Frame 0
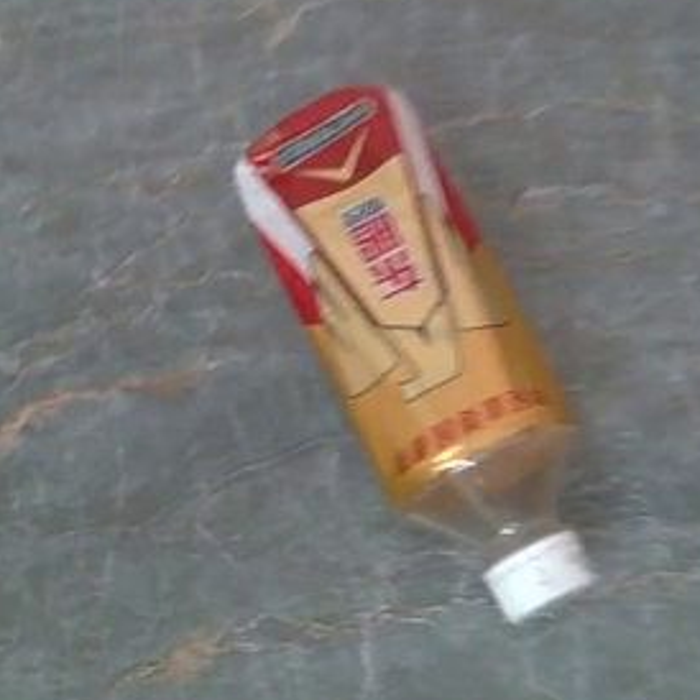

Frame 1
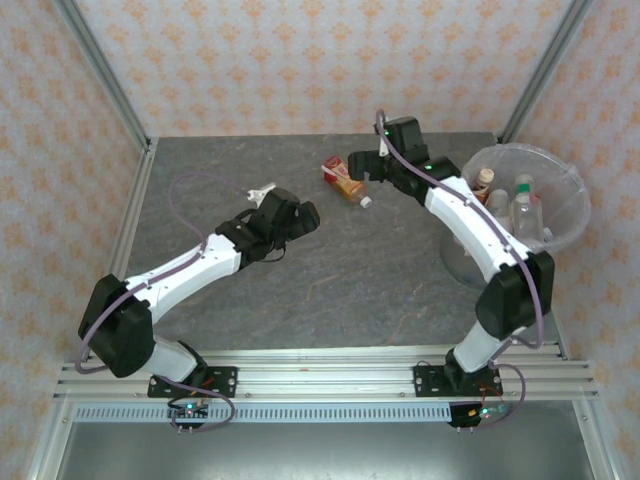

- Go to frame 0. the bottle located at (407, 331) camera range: 30.7 centimeters
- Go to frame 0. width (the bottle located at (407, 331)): 6.3 centimeters
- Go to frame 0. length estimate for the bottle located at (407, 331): 18.1 centimeters
